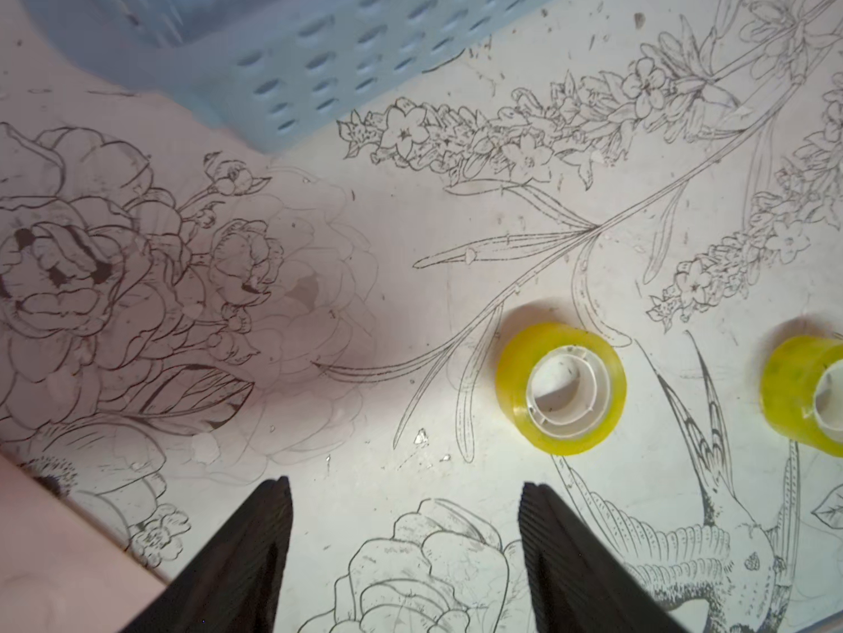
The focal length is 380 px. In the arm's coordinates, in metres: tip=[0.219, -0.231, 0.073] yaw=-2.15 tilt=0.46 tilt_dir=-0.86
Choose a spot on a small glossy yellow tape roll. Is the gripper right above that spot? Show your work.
Small glossy yellow tape roll: at (832, 411)
Spot straight below the gripper: (387, 414)
Offset right in the picture: about 0.206 m
Offset up in the picture: about -0.005 m
Picture right, in the arm's axes = (cos(yaw), sin(yaw)) = (cos(-2.15), sin(-2.15)) = (-0.547, -0.837)
Picture up, in the arm's axes = (-sin(yaw), cos(yaw)) = (0.837, -0.547)
Move = offset right * picture right + offset up * picture up = 0.206 * (-0.547, -0.837) + (-0.005) * (0.837, -0.547) = (-0.117, -0.170) m
Goal = tip + move = (0.219, -0.231) + (-0.117, -0.170) = (0.102, -0.401) m
Distance to move = sqrt((-0.117)^2 + (-0.170)^2) = 0.206 m
Lined up (within 0.02 m)? 0.206 >= 0.02, so no
